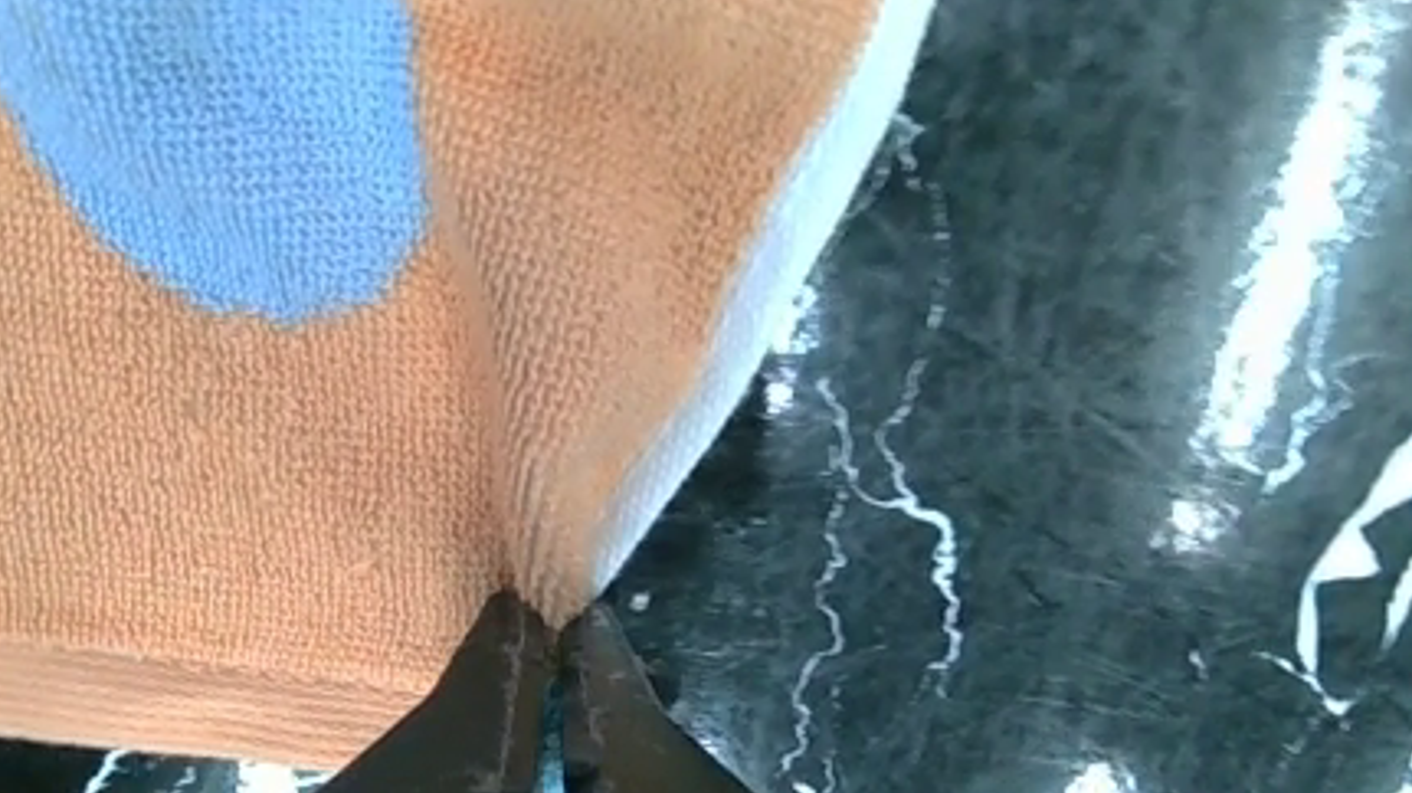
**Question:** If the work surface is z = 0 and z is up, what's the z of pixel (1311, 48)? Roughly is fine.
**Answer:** Its height is 0 millimeters.

